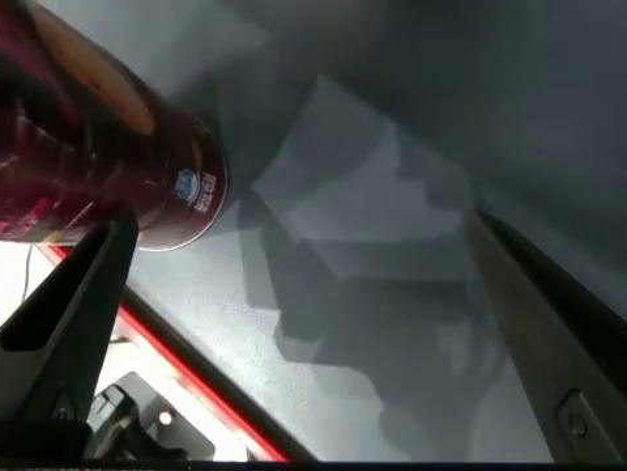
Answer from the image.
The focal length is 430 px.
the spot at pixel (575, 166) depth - 20.9 centimetres
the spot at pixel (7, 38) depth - 7.9 centimetres
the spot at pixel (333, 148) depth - 21.3 centimetres
